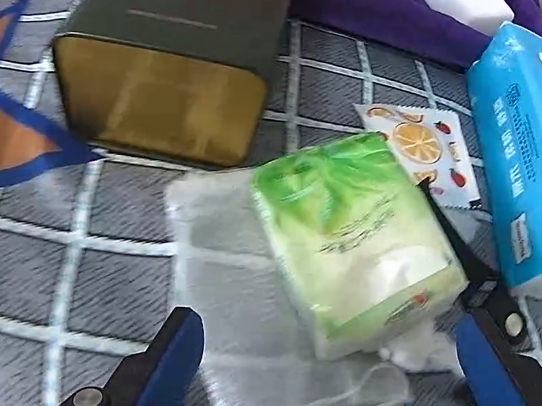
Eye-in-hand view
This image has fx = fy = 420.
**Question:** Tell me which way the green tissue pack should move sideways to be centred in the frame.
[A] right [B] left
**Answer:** [B] left

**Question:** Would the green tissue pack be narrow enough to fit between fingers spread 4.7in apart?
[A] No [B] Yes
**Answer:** [B] Yes

